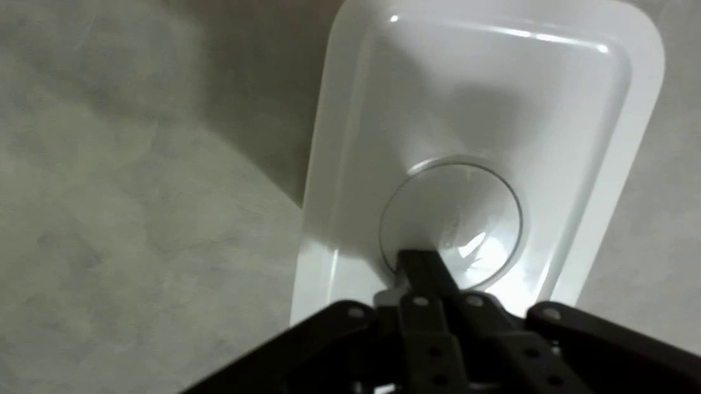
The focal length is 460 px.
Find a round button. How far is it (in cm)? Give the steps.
Pixel: (453, 213)
Edge pixels: (388, 204), (518, 241)
Apparent size = sqrt((518 - 388)^2 + (241 - 204)^2) = 135 px
Real size: about 5.0 cm
Distance = focal length * real size / apparent size = 460 * 5.0 / 135 = 17.0 cm
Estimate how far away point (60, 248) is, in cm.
34.4
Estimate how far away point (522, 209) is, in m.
0.163
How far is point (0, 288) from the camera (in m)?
0.357
